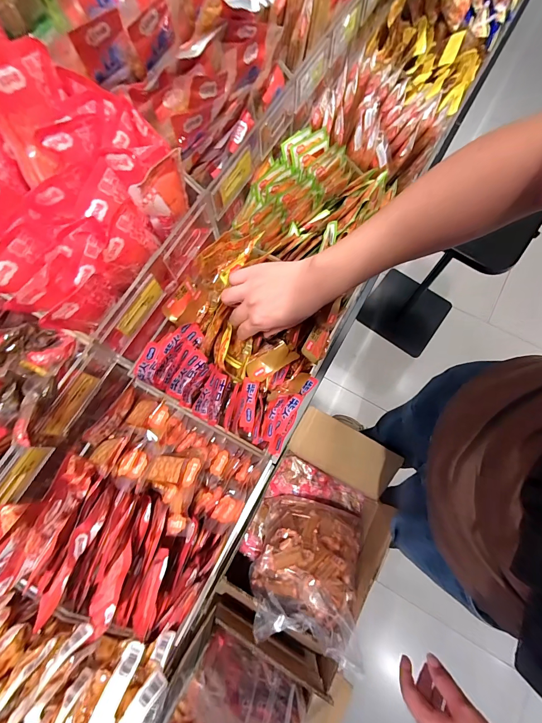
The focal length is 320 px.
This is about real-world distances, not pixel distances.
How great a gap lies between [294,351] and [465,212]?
26.3cm

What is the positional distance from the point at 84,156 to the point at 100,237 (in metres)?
0.098

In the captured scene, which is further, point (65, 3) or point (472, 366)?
point (472, 366)

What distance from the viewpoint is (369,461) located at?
84.2 cm

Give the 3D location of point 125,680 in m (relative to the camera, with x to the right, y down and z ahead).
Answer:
(-0.169, 0.369, 0.370)

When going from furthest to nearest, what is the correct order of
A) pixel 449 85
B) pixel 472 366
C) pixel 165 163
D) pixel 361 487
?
pixel 361 487 → pixel 449 85 → pixel 472 366 → pixel 165 163

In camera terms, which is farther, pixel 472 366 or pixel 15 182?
pixel 472 366

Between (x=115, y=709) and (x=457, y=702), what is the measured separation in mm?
381

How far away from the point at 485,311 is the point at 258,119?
4.521 feet

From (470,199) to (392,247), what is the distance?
8.0cm

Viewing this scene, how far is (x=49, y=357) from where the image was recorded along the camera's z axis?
0.370 meters

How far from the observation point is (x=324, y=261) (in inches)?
14.41

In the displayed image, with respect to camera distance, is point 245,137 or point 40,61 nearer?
point 40,61

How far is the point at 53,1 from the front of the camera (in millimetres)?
370

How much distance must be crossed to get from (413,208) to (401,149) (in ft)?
1.184

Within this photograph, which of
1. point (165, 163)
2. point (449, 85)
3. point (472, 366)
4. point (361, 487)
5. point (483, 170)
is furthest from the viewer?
point (361, 487)

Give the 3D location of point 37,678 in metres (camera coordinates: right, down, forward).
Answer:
(-0.259, 0.350, 0.354)

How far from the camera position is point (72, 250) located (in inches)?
12.54

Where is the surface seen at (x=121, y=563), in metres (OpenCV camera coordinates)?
(-0.178, 0.241, 0.381)

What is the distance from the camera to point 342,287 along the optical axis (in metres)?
0.377

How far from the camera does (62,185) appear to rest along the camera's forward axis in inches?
12.73

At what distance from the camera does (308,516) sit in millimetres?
798

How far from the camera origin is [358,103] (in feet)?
1.973
